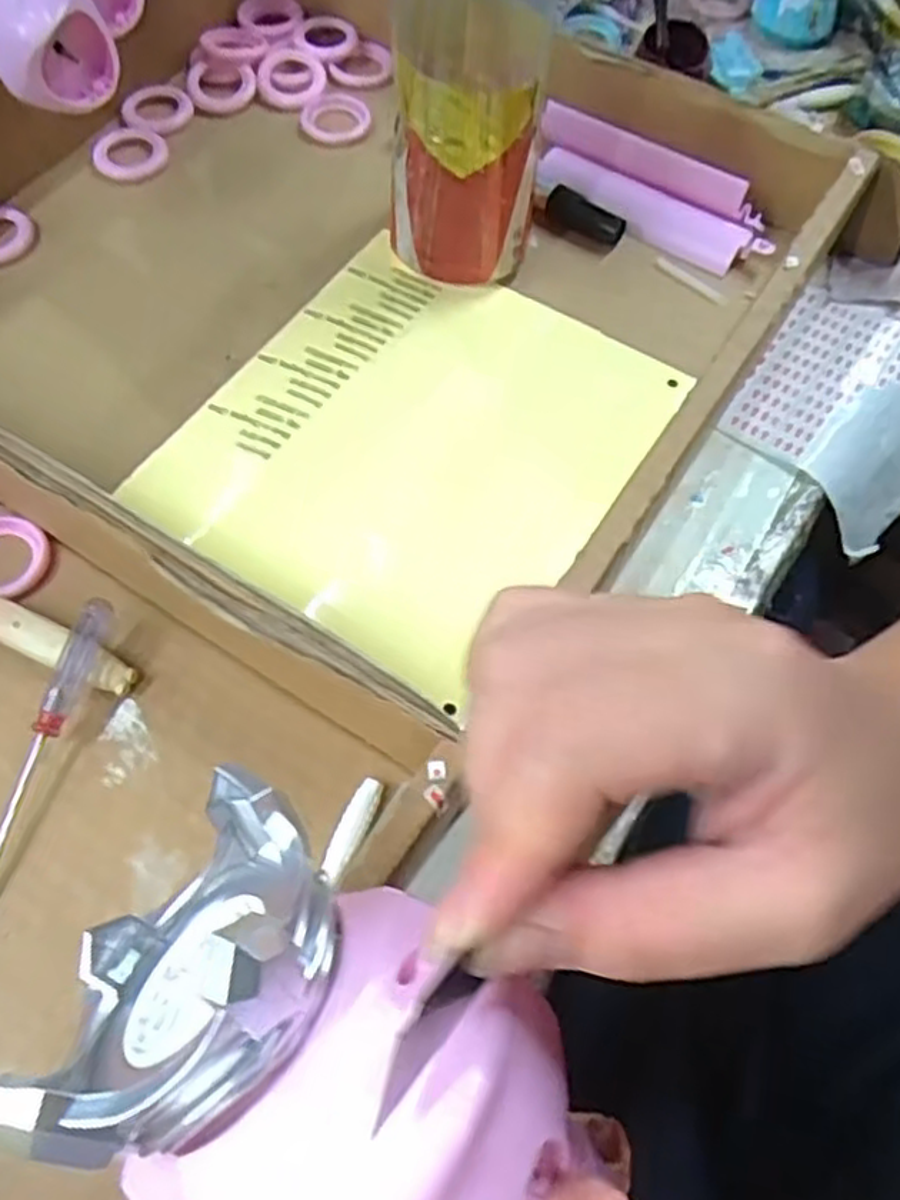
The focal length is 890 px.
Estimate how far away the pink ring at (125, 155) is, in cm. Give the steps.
Opposite edges: (91, 155), (169, 155)
Actual size ≈ 4.1 cm
Apparent size = 169 - 91 = 78 px
Depth = focal length · actual size / apparent size = 890 · 4.1 / 78 = 46.8 cm
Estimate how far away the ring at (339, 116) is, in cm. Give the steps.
Opposite edges: (298, 119), (371, 119)
Actual size ≈ 3.9 cm
Apparent size = 371 - 298 = 73 px
Depth = focal length · actual size / apparent size = 890 · 3.9 / 73 = 47.5 cm
